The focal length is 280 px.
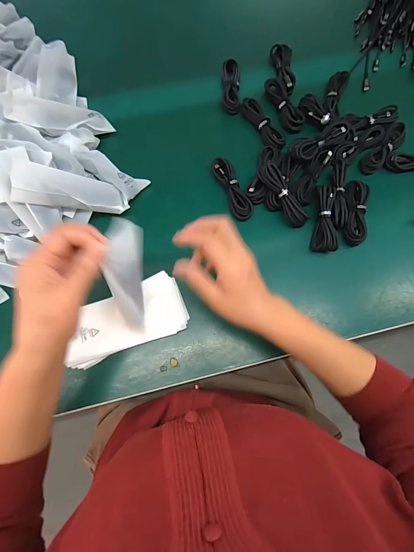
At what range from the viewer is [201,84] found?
0.547 meters

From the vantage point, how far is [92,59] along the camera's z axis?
544mm

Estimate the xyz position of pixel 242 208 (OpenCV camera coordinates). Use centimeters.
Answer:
(5.7, -10.8, 43.8)

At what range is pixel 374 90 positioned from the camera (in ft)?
1.707

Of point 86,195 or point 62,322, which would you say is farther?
point 86,195

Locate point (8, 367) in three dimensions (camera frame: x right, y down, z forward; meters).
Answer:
(-0.179, 0.082, 0.249)

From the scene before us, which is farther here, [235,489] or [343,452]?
[343,452]

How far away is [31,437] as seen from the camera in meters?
0.274

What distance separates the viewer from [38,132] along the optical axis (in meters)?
0.396

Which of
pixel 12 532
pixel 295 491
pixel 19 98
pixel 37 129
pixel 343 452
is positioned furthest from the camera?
pixel 37 129

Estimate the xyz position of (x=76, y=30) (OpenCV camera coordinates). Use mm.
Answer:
(-258, -484, 543)

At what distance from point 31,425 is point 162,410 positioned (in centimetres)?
15.4

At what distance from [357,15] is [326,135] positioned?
348 mm

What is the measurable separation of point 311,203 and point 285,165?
0.078 m

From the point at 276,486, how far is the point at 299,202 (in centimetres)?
37.4

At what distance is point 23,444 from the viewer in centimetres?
27.0

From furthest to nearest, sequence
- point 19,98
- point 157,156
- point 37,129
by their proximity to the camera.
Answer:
point 157,156, point 37,129, point 19,98

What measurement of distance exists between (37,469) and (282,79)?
2.251 ft

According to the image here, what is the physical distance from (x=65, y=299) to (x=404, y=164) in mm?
552

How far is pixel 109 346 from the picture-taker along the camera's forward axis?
0.390m

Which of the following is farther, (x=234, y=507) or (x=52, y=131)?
(x=52, y=131)

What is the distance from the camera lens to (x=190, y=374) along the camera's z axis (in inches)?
15.00

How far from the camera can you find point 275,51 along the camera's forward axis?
0.533 meters
